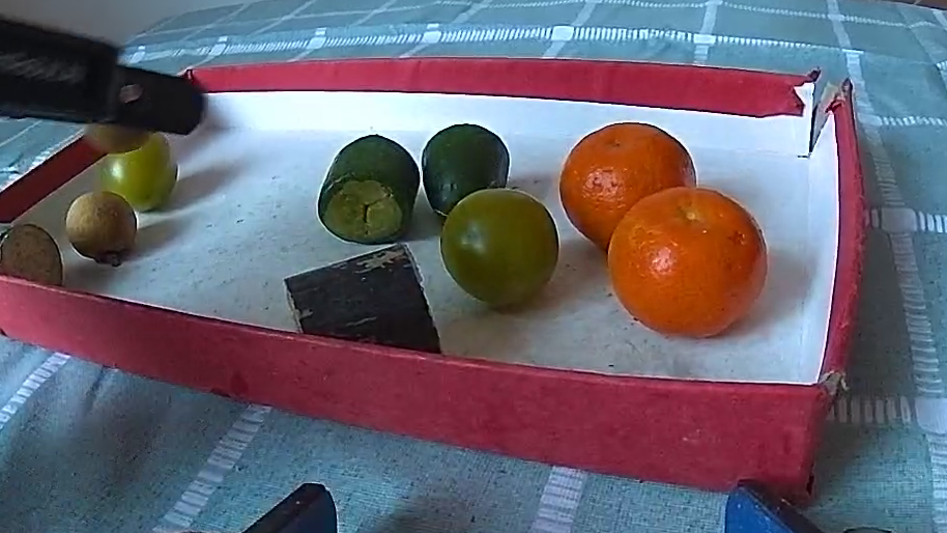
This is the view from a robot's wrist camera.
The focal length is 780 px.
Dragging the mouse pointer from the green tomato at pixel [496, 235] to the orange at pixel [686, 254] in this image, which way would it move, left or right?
Right

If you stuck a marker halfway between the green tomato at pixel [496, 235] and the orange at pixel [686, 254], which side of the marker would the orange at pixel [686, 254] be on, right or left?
Right

